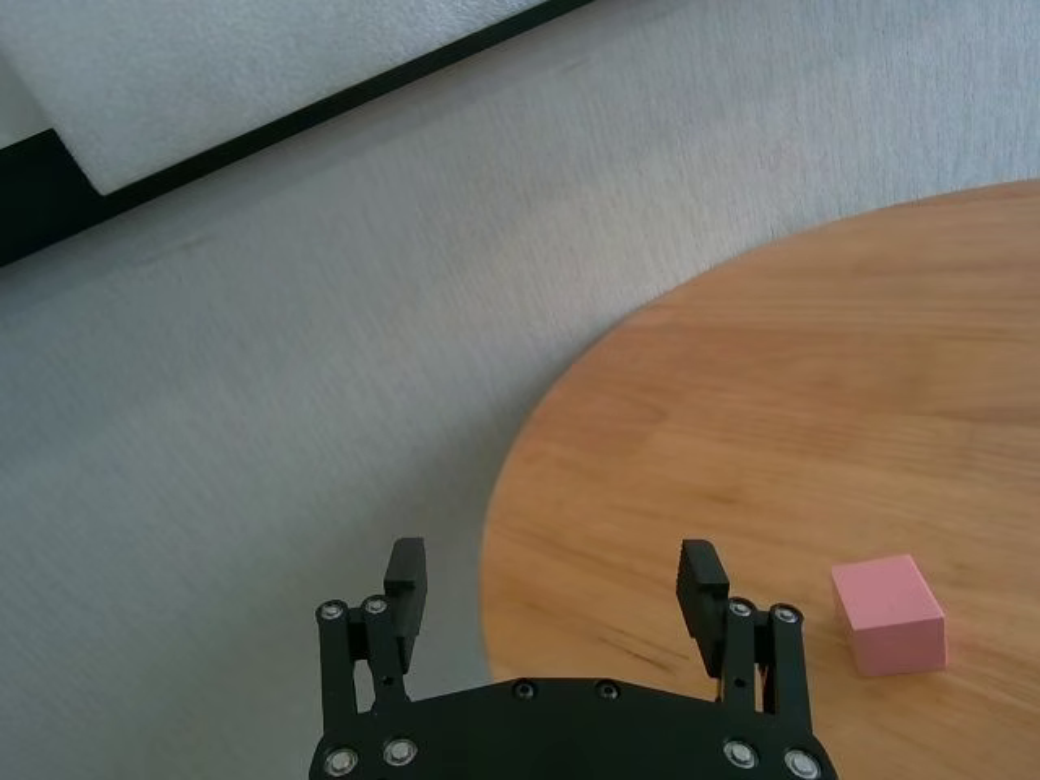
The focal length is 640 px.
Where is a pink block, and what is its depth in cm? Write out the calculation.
Position in the image: (886, 605)
Edges: (881, 560), (899, 672)
Apparent size = √((899 - 881)² + (672 - 560)²) = 113 px
True size ≈ 4.1 cm
Distance = focal length × true size / apparent size = 640 × 4.1 / 113 = 23.2 cm
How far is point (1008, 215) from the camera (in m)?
0.47
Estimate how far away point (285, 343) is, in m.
0.47
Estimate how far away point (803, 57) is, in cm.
52.8
